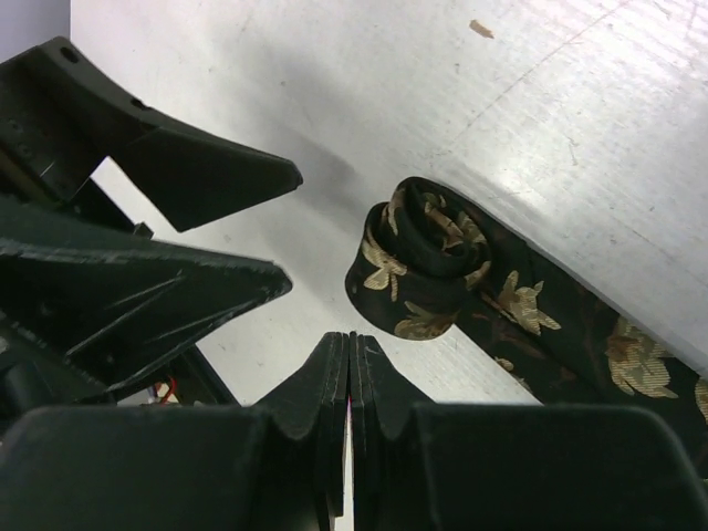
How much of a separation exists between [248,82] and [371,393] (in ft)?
0.822

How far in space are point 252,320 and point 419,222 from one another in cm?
20.6

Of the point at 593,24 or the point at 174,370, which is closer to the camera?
the point at 593,24

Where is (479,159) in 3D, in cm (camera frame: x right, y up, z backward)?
(5.8, 4.7, -19.5)

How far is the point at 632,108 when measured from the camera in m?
0.155

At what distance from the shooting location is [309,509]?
5.1cm

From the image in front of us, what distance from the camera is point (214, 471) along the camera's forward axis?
0.029 metres

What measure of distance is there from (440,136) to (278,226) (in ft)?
0.440

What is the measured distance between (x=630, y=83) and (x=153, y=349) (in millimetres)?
201

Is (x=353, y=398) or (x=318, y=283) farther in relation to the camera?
(x=318, y=283)

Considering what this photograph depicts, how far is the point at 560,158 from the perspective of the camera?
17.4 cm

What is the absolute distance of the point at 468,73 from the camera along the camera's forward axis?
188mm

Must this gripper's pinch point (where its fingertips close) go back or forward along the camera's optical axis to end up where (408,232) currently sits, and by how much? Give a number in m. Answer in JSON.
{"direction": "forward", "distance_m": 0.023}

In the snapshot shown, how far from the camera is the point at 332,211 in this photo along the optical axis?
26.1 centimetres

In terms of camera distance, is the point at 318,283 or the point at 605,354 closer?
the point at 605,354

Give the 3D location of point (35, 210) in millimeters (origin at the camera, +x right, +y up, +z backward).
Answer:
(-103, 17, -141)

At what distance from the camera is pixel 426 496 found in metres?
0.028

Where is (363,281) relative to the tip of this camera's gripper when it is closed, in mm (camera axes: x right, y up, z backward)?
(8, 11, -39)

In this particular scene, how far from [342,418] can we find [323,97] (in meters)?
0.208

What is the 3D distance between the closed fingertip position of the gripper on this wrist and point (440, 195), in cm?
8.3

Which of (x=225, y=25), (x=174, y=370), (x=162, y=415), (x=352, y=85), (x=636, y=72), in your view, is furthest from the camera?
(x=174, y=370)

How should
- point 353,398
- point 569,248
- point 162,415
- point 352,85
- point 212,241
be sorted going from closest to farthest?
point 162,415
point 353,398
point 569,248
point 352,85
point 212,241

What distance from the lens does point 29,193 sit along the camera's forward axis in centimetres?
17.2

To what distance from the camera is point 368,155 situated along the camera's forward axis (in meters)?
0.234

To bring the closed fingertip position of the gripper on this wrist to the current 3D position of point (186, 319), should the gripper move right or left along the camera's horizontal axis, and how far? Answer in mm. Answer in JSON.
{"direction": "left", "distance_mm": 60}

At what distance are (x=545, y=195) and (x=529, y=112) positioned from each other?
0.035 m

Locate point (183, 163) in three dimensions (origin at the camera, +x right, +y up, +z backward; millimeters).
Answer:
(-81, 48, -208)
